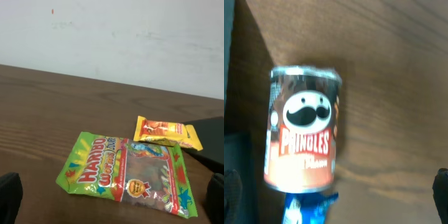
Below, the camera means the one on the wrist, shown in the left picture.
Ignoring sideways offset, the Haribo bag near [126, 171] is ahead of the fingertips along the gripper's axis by 16 cm.
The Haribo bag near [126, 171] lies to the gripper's right.
